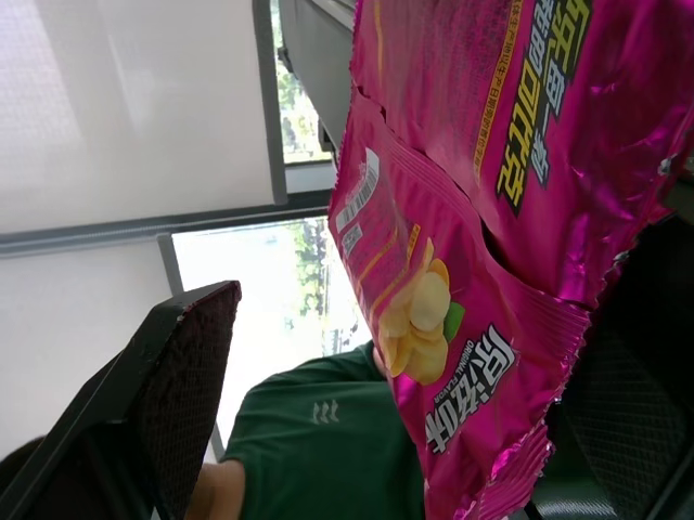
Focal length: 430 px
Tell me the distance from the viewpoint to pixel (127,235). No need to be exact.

Pixel (127,235) sits about 84 centimetres away.

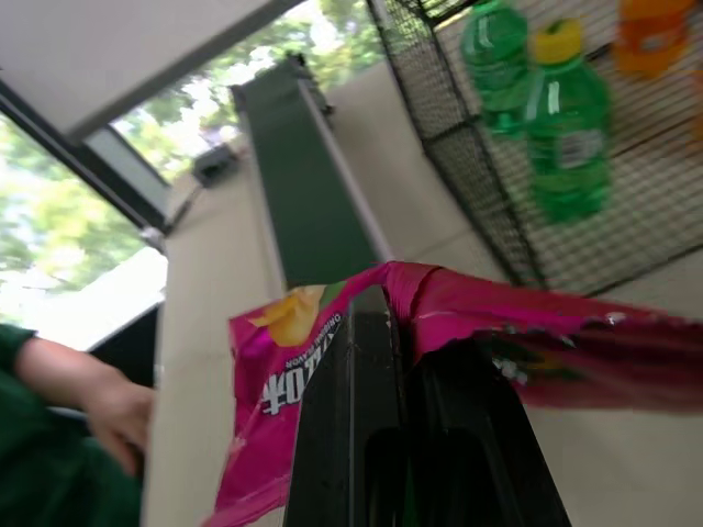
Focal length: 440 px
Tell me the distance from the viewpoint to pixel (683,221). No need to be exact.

Pixel (683,221) sits about 32 centimetres away.

